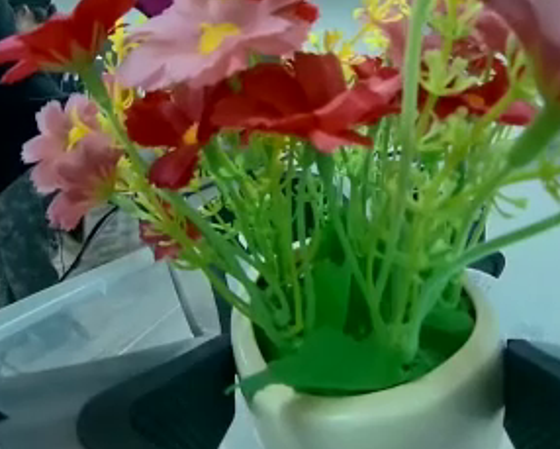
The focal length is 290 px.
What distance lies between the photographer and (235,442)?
0.41 metres

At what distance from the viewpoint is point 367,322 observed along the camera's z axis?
0.262 ft

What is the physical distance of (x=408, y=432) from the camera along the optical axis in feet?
0.20

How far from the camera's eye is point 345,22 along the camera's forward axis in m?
2.51
